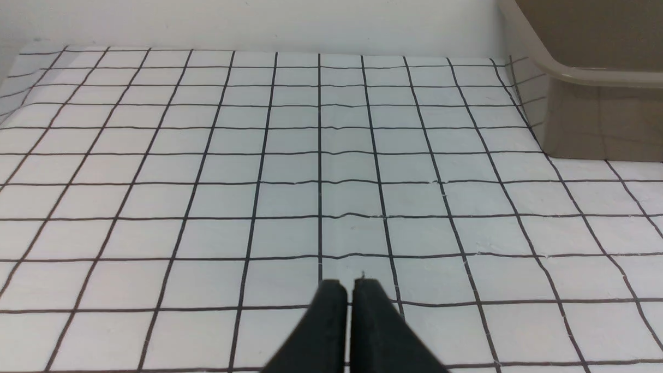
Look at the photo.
Operator: Point to the box.
Robot: (x=604, y=114)
